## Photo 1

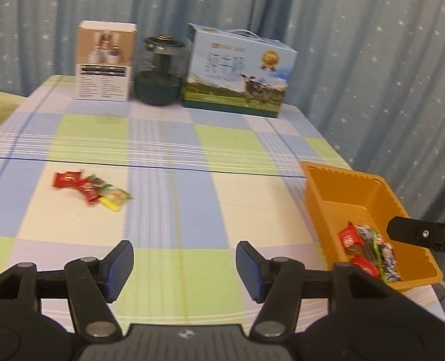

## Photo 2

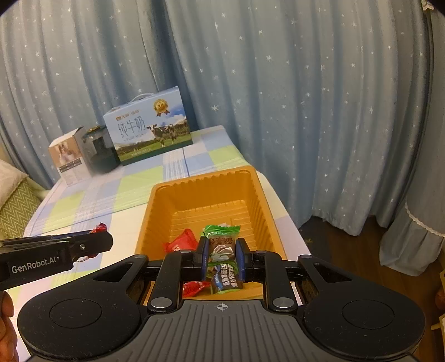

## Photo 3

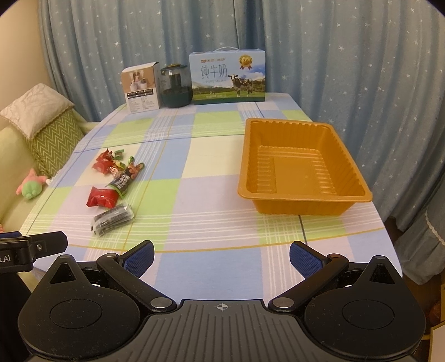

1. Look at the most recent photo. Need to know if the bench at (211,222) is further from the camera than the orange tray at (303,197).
Yep.
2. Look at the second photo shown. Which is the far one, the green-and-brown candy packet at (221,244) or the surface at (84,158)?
The surface at (84,158).
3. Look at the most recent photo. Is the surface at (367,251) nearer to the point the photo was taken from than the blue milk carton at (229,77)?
Yep.
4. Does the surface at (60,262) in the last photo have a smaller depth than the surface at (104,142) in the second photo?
Yep.
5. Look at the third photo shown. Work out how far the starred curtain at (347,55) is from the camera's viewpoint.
64.4 cm.
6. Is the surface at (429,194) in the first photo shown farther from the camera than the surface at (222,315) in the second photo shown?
Yep.
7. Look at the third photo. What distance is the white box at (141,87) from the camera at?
69.6 cm.
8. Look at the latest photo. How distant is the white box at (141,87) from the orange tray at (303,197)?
72.2 cm.
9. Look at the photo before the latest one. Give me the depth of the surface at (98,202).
55.1 cm.
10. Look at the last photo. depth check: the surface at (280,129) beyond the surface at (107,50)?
Nope.
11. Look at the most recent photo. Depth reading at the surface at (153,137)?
58.9 cm.
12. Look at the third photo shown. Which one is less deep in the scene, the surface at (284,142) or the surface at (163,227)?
The surface at (163,227).
